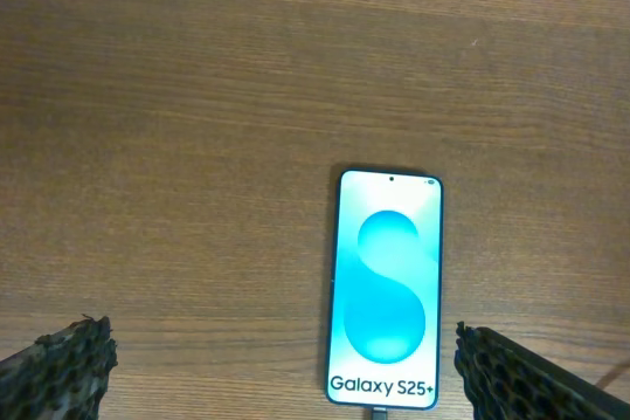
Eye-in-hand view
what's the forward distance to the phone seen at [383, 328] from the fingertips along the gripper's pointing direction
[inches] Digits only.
4.9
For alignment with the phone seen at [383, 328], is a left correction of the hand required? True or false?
false
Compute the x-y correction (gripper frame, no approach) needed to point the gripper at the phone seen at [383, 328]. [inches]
2.4 to the right, then 4.4 down
